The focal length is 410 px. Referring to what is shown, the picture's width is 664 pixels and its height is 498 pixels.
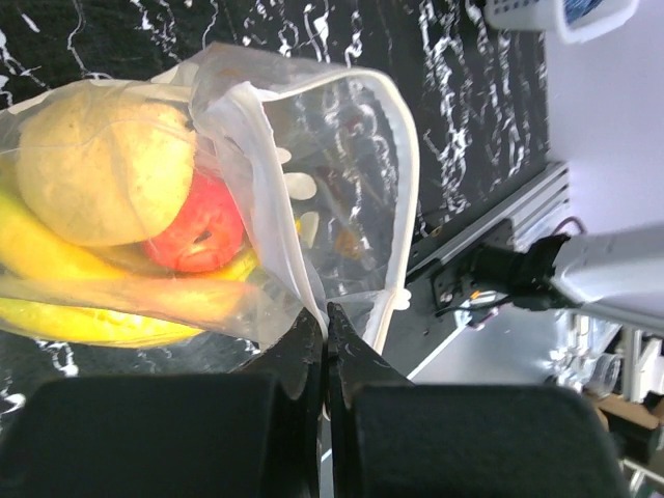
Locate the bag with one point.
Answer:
[310, 187]

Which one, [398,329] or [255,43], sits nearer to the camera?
[255,43]

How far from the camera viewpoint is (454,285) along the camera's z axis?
550 millimetres

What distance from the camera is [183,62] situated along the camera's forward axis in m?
0.296

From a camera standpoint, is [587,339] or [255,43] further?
[587,339]

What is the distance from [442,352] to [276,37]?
0.450 m

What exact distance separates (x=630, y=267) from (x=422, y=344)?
25.3 cm

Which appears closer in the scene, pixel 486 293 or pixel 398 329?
pixel 398 329

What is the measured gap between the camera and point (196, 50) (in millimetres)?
301

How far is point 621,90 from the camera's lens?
621 millimetres

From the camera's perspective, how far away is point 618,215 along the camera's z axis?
72.2cm

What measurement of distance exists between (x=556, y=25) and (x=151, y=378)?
53.6 centimetres

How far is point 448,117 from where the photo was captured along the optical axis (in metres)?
0.502

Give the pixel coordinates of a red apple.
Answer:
(203, 223)

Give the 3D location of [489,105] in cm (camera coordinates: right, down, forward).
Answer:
(21.4, -20.3, 55.2)

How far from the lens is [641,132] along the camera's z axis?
631 mm

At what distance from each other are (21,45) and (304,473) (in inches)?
11.76

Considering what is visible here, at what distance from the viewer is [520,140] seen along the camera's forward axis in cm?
62.1

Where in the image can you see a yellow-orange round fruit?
(103, 170)

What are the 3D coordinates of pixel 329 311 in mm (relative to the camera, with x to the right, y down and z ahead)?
(-1, 19, 129)
